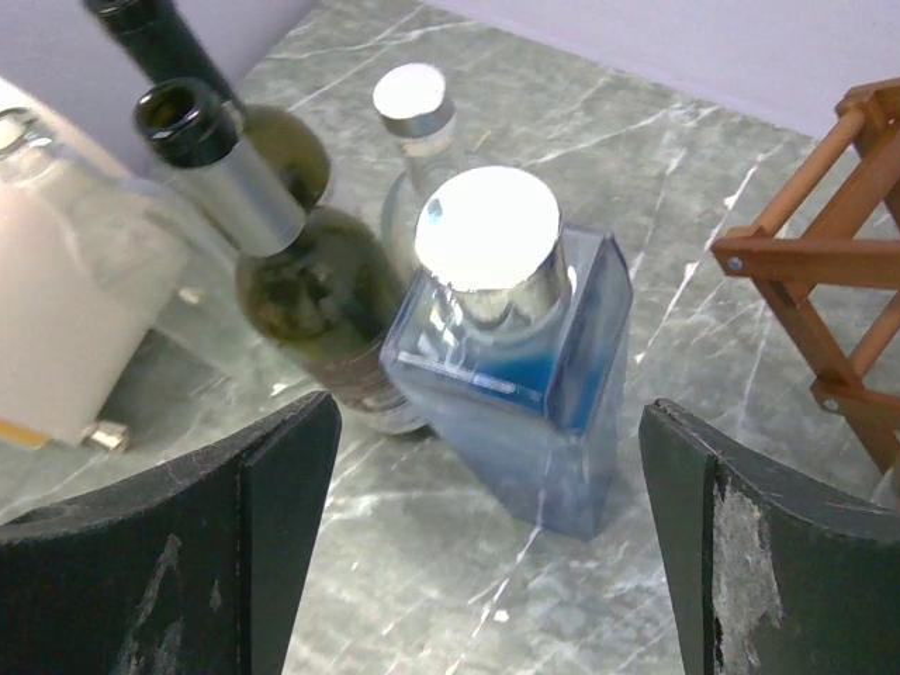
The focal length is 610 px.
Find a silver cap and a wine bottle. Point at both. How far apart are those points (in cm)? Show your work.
Silver cap: pixel (487, 228), depth ≈ 13.6 cm
Wine bottle: pixel (168, 45), depth ≈ 24.3 cm
Gap in the image plane ≈ 16.2 cm
Depth gap = 24.3 - 13.6 = 10.7 cm
Total distance = sqrt(gap in the image plane^2 + depth gap^2) = sqrt(16.2^2 + 10.7^2) = 19.4 cm
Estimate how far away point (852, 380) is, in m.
0.33
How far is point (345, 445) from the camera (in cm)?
45.0
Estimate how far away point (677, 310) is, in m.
0.46
